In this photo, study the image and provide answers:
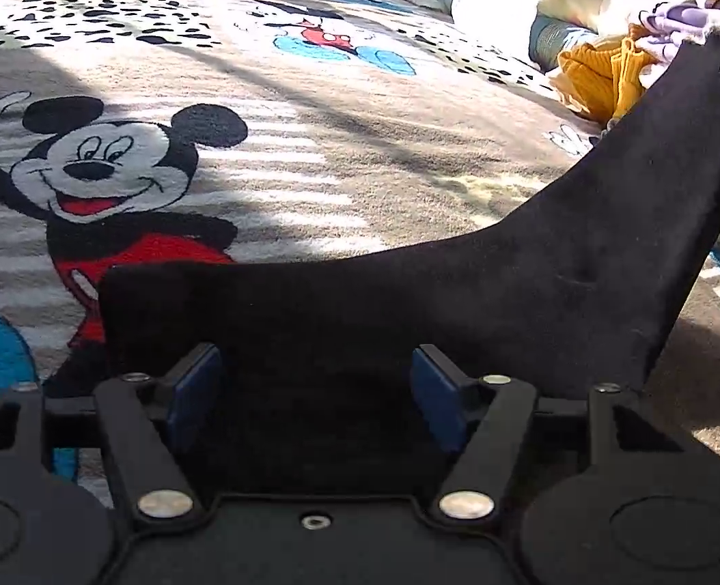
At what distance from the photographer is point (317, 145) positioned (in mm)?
347

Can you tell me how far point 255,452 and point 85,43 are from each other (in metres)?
0.493

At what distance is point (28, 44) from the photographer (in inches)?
15.65

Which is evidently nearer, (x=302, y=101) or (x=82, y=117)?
(x=82, y=117)

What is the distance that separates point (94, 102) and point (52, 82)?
0.205 feet

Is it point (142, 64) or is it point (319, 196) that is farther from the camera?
point (142, 64)

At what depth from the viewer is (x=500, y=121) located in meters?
0.514

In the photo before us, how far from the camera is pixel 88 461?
13.9cm

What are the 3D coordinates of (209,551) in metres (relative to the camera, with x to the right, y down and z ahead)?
(-0.017, 0.032, 0.054)

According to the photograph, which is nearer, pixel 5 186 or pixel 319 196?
pixel 5 186

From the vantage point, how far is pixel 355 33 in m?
0.696

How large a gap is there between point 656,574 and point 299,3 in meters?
0.933

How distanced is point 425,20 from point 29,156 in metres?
0.926

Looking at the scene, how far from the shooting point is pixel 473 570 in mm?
53

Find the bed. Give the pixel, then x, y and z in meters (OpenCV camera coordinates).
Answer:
(383, 140), at (0.019, -0.117, 0.383)

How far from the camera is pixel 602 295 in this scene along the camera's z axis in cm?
22.5

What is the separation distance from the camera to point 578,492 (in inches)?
2.48

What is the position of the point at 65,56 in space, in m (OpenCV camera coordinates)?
(-0.278, -0.219, 0.386)
